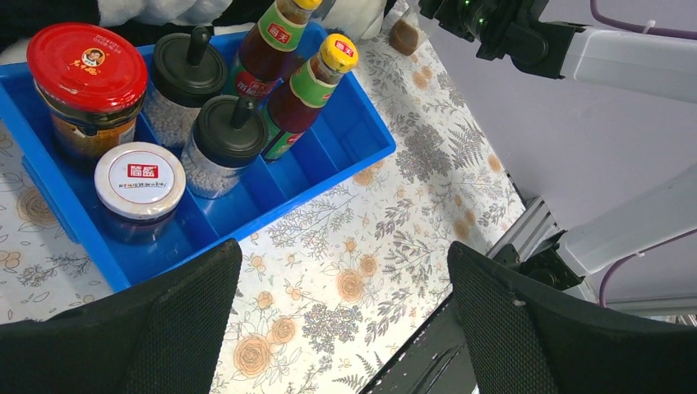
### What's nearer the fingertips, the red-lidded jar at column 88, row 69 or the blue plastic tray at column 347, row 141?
the red-lidded jar

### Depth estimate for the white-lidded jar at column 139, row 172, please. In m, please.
0.268 metres

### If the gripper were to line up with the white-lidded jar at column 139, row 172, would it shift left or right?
left

